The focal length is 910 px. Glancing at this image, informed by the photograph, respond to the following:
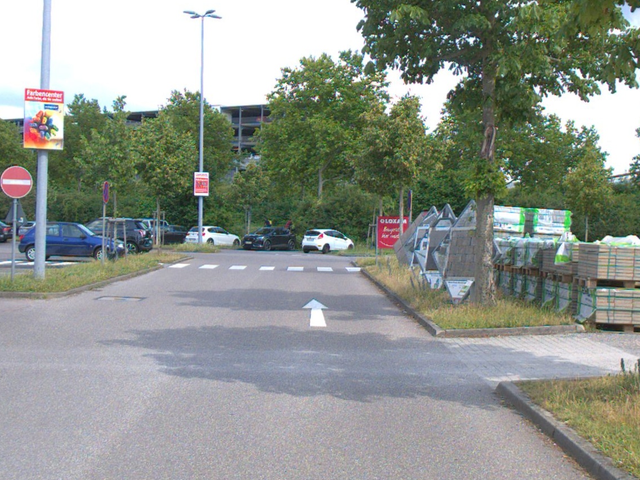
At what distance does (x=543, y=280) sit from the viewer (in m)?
15.9

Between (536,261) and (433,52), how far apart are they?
4.39 metres

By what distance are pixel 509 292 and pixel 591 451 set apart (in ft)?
36.4

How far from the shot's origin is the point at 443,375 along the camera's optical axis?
9268 mm

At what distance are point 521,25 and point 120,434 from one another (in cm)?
816

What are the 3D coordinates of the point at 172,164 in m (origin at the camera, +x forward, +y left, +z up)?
(34.95, 5.68, 2.77)

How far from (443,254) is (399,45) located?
373 cm

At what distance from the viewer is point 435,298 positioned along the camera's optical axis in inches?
654

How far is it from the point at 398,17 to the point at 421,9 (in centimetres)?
55

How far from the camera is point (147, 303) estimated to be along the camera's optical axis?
17.0 metres

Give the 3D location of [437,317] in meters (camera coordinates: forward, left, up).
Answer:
(13.92, -1.79, -1.12)

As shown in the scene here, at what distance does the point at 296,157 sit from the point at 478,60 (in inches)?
2318

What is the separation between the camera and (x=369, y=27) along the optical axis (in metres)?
14.3

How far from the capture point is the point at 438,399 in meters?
8.14

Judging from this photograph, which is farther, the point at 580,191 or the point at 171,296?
the point at 580,191

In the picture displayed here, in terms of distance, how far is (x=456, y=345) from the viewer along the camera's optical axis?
11.7 metres

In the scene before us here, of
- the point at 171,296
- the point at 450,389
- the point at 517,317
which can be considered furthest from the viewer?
the point at 171,296

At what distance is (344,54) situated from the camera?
246ft

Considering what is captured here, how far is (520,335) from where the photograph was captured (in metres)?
12.5

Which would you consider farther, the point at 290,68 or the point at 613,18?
the point at 290,68

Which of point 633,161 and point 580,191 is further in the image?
point 633,161

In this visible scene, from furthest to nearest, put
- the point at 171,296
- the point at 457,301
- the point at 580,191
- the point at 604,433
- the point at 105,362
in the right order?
the point at 580,191, the point at 171,296, the point at 457,301, the point at 105,362, the point at 604,433

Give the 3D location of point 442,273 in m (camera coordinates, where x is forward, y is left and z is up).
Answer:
(18.24, -2.45, -0.65)
